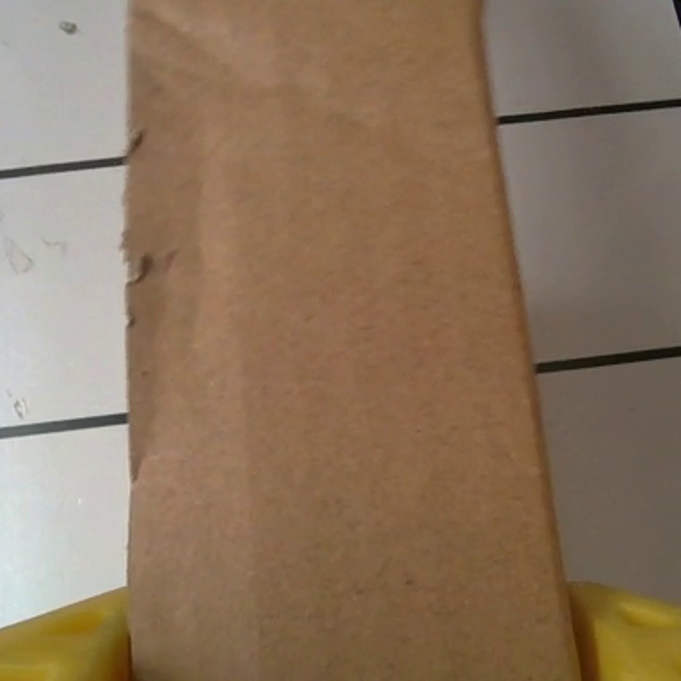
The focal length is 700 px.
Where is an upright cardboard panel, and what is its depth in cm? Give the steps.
Location: (344, 376)
Edge pixels: (128, 382), (529, 364)
Apparent size = sqrt((529 - 128)^2 + (382 - 364)^2) = 401 px
Actual size: about 4.5 cm
Distance from the camera = focal length * actual size / apparent size = 700 * 4.5 / 401 = 7.9 cm
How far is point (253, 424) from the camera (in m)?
0.077
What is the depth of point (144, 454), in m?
0.077
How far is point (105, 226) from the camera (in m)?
0.262
